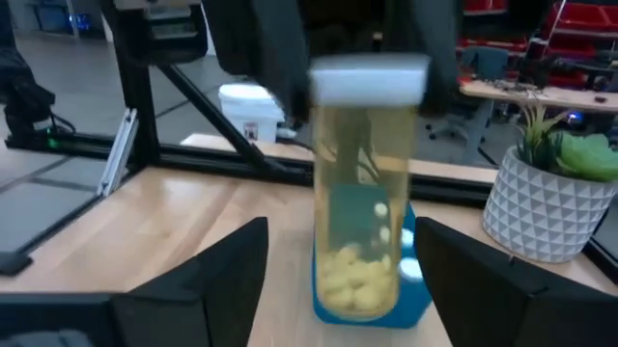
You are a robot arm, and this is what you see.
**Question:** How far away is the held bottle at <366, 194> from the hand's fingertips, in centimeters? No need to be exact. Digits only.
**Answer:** 4

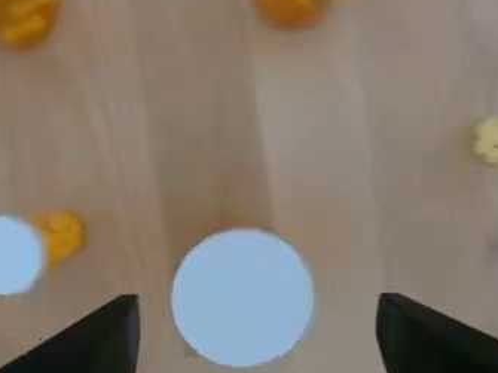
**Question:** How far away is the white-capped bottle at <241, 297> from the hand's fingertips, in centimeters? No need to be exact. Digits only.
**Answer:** 4

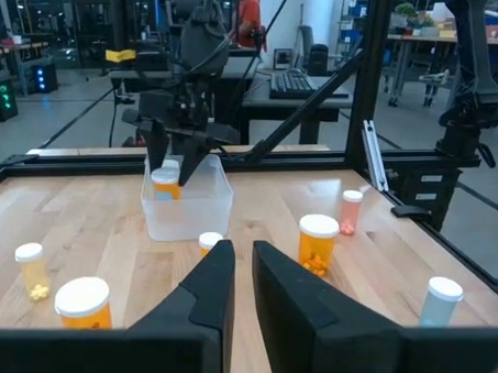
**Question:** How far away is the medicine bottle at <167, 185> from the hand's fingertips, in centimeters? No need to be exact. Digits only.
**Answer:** 42

